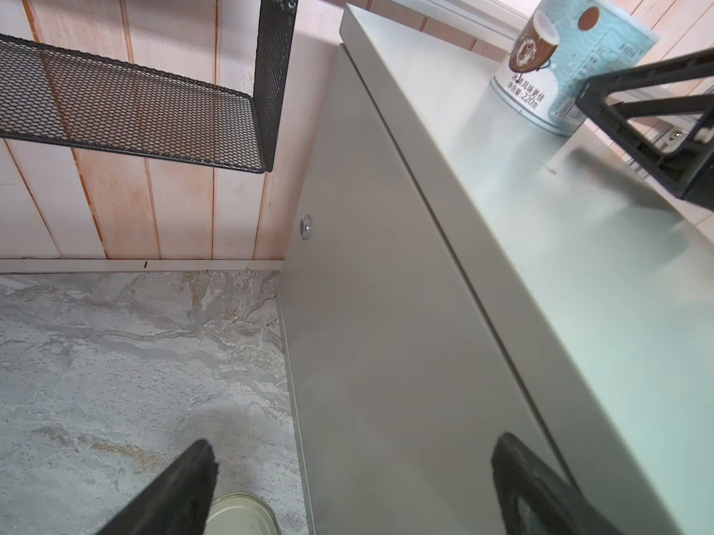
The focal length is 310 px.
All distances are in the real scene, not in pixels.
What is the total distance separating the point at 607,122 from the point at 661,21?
16.78 inches

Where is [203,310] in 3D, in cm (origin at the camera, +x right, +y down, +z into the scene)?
(-21.2, 5.6, 42.5)

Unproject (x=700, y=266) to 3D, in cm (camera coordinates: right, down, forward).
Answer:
(18.6, -0.1, 17.0)

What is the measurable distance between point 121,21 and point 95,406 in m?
0.35

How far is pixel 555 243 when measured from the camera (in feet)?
0.42

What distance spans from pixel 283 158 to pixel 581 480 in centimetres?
41.3

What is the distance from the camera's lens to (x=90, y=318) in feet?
1.22

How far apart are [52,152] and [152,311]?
19.1 centimetres

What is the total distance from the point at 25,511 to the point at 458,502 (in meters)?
0.37

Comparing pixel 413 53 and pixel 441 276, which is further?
pixel 413 53

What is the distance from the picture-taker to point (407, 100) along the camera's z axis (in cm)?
16.7

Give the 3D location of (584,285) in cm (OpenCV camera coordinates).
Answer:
(8.6, 0.7, 11.8)

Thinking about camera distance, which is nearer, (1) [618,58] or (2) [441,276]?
(2) [441,276]

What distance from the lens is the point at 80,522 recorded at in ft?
0.89

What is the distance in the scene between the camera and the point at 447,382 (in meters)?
0.14

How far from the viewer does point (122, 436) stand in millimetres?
315

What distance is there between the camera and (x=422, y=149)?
6.09 inches

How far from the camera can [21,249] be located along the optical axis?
1.290ft

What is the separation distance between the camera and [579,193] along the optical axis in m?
0.17

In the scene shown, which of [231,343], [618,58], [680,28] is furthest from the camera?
[680,28]

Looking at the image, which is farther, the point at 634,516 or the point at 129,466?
the point at 129,466

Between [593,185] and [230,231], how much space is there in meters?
0.44

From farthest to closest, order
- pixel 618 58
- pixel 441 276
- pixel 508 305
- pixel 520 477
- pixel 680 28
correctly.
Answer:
pixel 680 28 → pixel 618 58 → pixel 441 276 → pixel 508 305 → pixel 520 477
